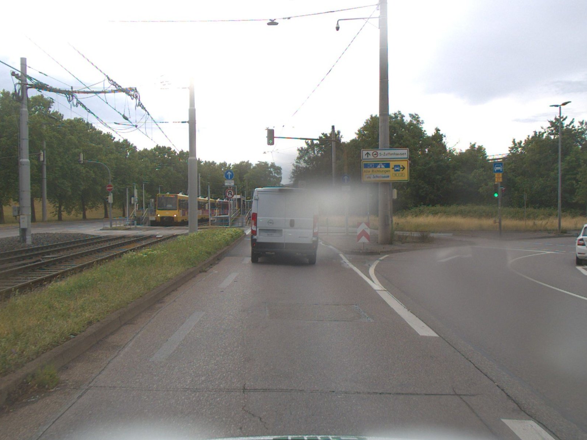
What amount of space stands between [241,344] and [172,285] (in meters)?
4.54

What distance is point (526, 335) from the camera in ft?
25.0

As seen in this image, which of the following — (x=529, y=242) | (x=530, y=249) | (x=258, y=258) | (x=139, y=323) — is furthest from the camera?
(x=529, y=242)

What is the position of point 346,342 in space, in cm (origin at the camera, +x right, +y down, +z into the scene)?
(62, 137, 693)

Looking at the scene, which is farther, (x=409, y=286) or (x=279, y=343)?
(x=409, y=286)

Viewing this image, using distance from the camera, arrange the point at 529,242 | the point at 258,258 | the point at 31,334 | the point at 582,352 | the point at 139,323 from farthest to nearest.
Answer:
the point at 529,242 > the point at 258,258 > the point at 139,323 > the point at 582,352 > the point at 31,334

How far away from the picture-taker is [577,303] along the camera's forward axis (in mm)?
10555

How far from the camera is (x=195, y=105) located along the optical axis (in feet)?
98.4

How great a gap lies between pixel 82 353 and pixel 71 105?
84.8ft

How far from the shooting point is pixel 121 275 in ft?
36.9

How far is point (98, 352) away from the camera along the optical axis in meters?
6.29

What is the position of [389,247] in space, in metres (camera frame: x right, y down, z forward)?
(3.95, 1.06, 24.30)

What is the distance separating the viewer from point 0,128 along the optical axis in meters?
72.8

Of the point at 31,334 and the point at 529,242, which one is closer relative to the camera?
the point at 31,334

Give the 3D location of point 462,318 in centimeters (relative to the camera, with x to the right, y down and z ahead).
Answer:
(248, 139, 875)

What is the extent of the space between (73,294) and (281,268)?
7.10m

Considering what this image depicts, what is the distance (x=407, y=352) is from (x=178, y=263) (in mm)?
8648

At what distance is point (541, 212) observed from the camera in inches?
2303

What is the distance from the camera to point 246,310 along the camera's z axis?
911cm

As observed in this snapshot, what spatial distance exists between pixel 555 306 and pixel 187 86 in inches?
927

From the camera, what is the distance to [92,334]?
667 cm

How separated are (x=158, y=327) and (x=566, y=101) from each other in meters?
38.0

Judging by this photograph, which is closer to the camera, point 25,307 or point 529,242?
point 25,307
